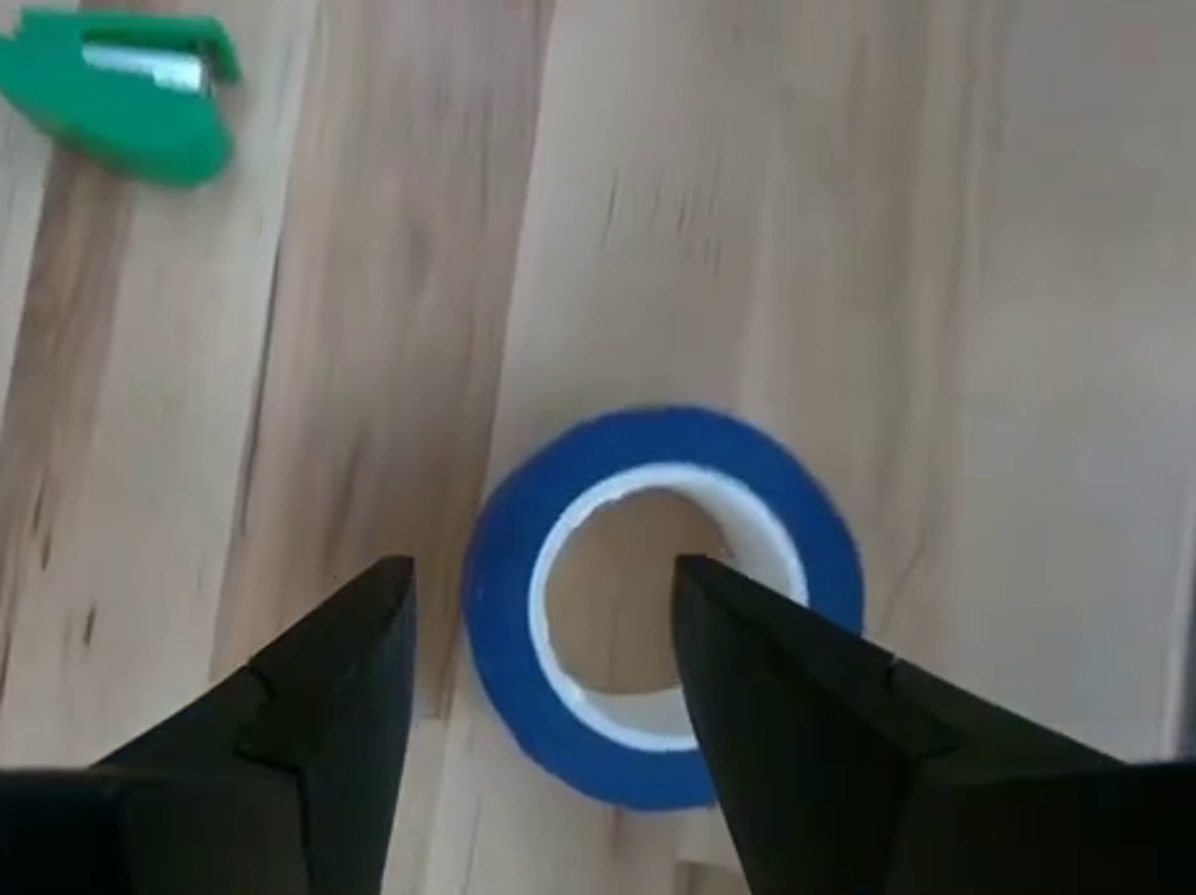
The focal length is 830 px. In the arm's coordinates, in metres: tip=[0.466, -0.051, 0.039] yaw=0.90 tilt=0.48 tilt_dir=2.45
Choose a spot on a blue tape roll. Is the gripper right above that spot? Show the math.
Blue tape roll: pixel (610, 741)
Going straight down, the gripper lands at: (543, 581)
Error right in the picture ≈ 0.011 m
Error up in the picture ≈ -0.023 m
Picture right, in the arm's axes = (cos(yaw), sin(yaw)) = (cos(0.90), sin(0.90)) = (0.622, 0.783)
Picture up, in the arm's axes = (-sin(yaw), cos(yaw)) = (-0.783, 0.622)
Move = error right * picture right + error up * picture up = 0.011 * (0.622, 0.783) + (-0.023) * (-0.783, 0.622) = (0.025, -0.006) m
New position = tip + move = (0.466, -0.051) + (0.025, -0.006) = (0.491, -0.057) m
Distance to move = sqrt(0.025^2 + (-0.006)^2) = 0.026 m
Lined up (within 0.02 m)? 0.026 >= 0.02, so no
